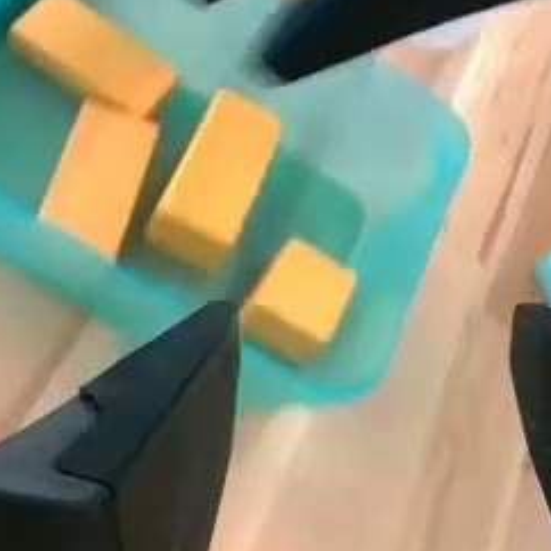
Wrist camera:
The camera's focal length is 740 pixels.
How far does the camera sit from the block @ column 80, row 48?
Options: 150 millimeters | 287 millimeters
287 millimeters
Measure the width of the block @ column 80, row 48 from the image.
Options: 70 millimeters | 103 millimeters | 33 millimeters | 48 millimeters
33 millimeters
How long is the block @ column 80, row 48?
Options: 61 millimeters | 17 millimeters | 118 millimeters | 32 millimeters
61 millimeters
